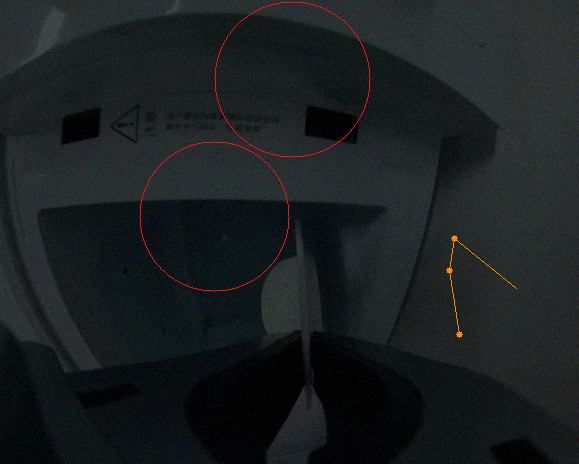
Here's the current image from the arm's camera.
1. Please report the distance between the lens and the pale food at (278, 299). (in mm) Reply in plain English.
Depth: 139mm.
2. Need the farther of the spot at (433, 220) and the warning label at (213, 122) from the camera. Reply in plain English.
That would be the spot at (433, 220).
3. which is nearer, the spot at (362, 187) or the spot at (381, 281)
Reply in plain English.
The nearer one is the spot at (362, 187).
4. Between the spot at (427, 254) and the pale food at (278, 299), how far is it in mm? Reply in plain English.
The distance is about 118mm.
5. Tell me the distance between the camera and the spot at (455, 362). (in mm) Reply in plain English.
Estimated at 82mm.
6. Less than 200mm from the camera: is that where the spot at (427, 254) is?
yes
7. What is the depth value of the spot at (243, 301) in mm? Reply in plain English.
Depth: 369mm.
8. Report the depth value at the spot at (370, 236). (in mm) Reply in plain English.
I'd say 115mm.
